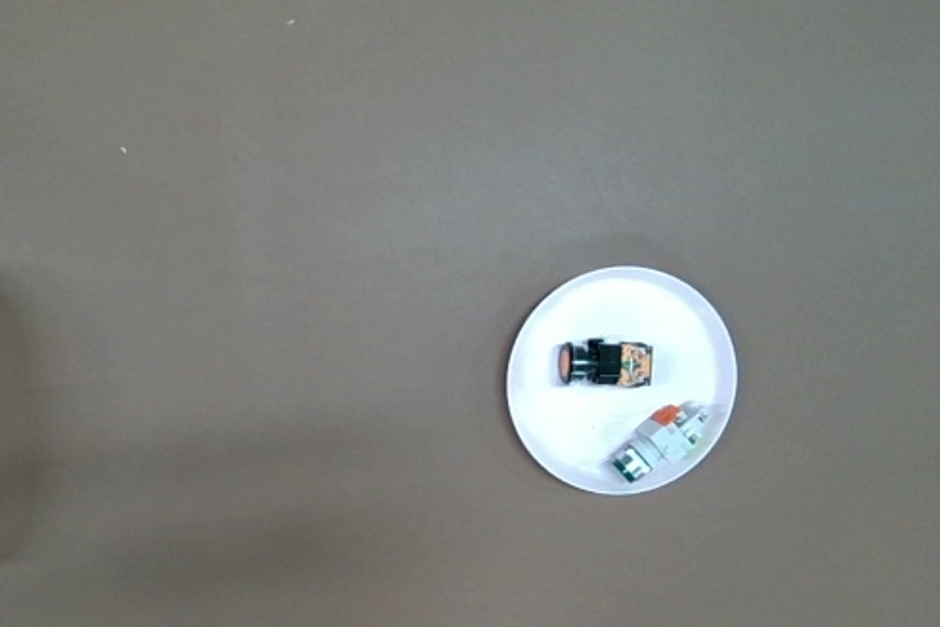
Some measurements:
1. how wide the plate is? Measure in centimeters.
Around 18.7 cm across.
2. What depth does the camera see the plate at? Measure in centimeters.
That's 61.5 cm.
